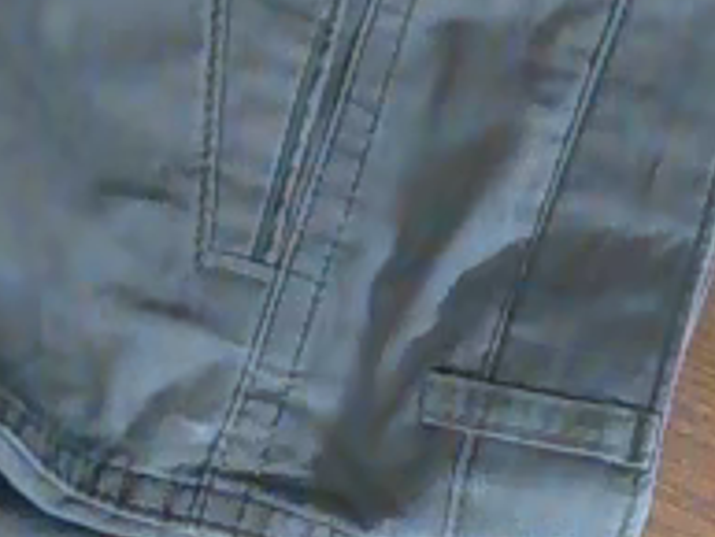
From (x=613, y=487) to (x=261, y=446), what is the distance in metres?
0.072

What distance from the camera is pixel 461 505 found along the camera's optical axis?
0.241m

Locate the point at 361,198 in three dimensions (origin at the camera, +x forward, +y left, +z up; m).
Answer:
(0.259, -0.001, 0.015)

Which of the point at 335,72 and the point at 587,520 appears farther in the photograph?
the point at 335,72

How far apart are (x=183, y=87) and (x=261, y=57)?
18mm

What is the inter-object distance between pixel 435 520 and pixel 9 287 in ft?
0.322

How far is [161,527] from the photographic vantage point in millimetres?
248

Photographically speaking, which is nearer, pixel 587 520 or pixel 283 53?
pixel 587 520

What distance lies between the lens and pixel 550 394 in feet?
0.794

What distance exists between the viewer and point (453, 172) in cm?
26.0

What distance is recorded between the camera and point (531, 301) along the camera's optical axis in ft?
0.823

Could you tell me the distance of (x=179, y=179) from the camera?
257 millimetres

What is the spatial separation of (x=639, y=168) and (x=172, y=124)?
101 mm

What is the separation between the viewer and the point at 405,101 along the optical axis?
0.262 metres

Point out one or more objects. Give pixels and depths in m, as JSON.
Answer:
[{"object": "grey-olive shorts", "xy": [124, 127], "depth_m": 0.257}]

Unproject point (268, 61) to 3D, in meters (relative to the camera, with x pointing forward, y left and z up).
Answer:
(0.260, 0.018, 0.045)

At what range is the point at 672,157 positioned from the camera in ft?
0.852
